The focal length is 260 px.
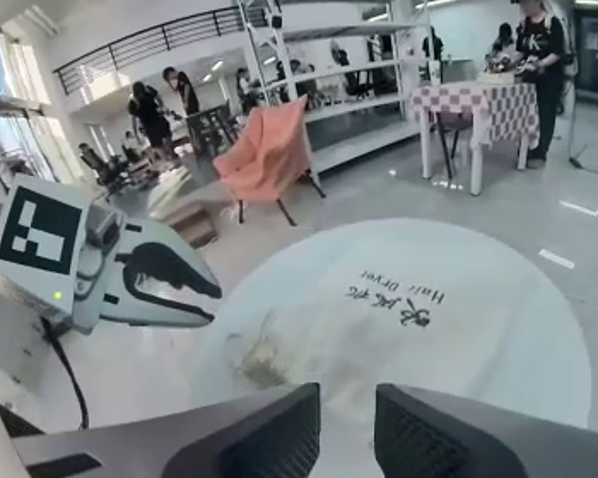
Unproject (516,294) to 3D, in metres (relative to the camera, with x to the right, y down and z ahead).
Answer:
(0.263, 0.066, 0.238)

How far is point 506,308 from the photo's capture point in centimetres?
22.8

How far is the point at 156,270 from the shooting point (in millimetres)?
266

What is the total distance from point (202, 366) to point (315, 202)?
76.30 inches

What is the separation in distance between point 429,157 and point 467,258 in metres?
1.91

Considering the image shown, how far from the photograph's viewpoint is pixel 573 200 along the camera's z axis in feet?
3.87

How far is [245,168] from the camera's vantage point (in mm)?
2050

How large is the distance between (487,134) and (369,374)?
1.73 metres

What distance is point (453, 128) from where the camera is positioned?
5.654 feet

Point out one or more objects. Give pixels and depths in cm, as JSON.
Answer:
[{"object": "drawstrings", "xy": [257, 362], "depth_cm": 27.8}]

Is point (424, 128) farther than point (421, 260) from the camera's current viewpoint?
Yes

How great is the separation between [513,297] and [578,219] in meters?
1.69

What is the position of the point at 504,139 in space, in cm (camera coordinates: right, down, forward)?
(139.9, -73.9, 138.3)

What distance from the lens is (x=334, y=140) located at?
309.8 centimetres

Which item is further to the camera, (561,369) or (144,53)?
(144,53)

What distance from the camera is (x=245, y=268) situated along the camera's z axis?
5.453ft

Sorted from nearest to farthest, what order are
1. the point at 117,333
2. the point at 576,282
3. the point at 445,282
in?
the point at 445,282, the point at 576,282, the point at 117,333

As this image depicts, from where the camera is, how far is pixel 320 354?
25.6 cm
